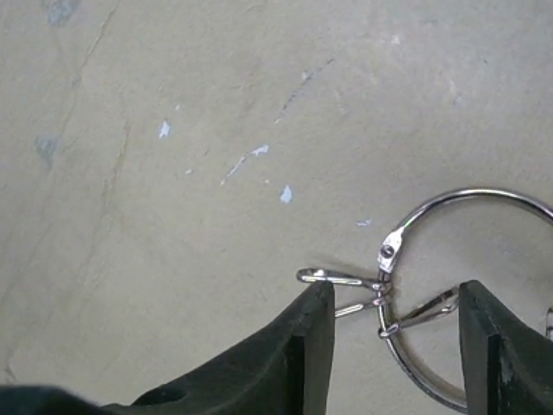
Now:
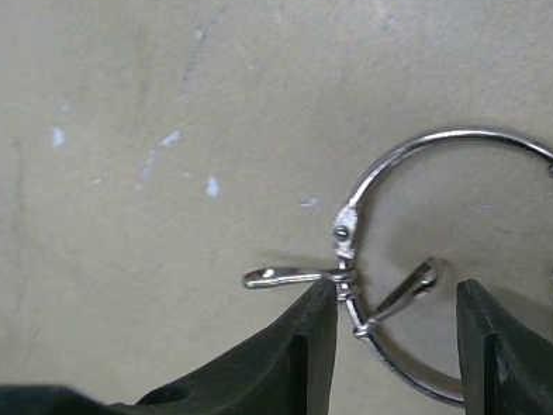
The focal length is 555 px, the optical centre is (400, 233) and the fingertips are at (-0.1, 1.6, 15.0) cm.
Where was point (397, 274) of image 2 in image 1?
[424, 292]
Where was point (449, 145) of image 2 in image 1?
[485, 200]
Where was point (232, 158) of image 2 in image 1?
[309, 175]
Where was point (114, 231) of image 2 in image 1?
[191, 214]
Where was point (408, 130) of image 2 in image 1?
[456, 182]
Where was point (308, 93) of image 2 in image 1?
[382, 138]
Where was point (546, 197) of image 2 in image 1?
[552, 253]
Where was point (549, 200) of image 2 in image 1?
out of view
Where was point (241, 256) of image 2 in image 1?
[296, 255]
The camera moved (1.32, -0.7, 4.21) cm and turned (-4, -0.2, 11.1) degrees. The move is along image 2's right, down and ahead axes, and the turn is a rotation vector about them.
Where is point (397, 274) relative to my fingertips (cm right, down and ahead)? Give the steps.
In image 1: (424, 292)
Lens distortion: small
With the camera's turn undone = (424, 292) rotated by (4, 0.2, -11.1) degrees = (433, 247)
Shift in x = 433 - 397 = 36 px
Pixels from centre = 433 - 400 = 33 px
Depth = (focal length * move right - pixels from centre * move ahead) / shift = (555 * 1.32 - 33 * 4.21) / 36 = (732.6 - 138.93) / 36 = 593.67 / 36 = 16.5 cm
Right of the camera = (x - centre x) * depth / focal length = (397 - 400) * 16.5 / 555 = -0.1 cm
Down from the camera = (y - centre y) * depth / focal length = (274 - 233) * 16.5 / 555 = 1.2 cm
Offset = (right, down, depth) - fingertips = (-0.1, 1.2, 16.5) - (-0.1, 1.6, 15.0) = (0.0, -0.4, 1.5) cm
Between the fingers? maybe
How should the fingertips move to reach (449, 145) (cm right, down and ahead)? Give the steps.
In image 1: (485, 200)
Lens distortion: small
With the camera's turn undone = (485, 200) rotated by (4, 0.2, -11.1) degrees = (476, 145)
Shift in x = 476 - 449 = 27 px
Pixels from centre = 476 - 400 = 76 px
Depth = (focal length * move right - pixels from centre * move ahead) / shift = (555 * 1.32 - 76 * 4.21) / 27 = (732.6 - 319.96) / 27 = 412.64 / 27 = 15.3 cm
Right of the camera = (x - centre x) * depth / focal length = (449 - 400) * 15.3 / 555 = 1.4 cm
Down from the camera = (y - centre y) * depth / focal length = (145 - 233) * 15.3 / 555 = -2.4 cm
Offset = (right, down, depth) - fingertips = (1.4, -2.4, 15.3) - (-0.1, 1.6, 15.0) = (1.5, -4.0, 0.3) cm
Between the fingers? no
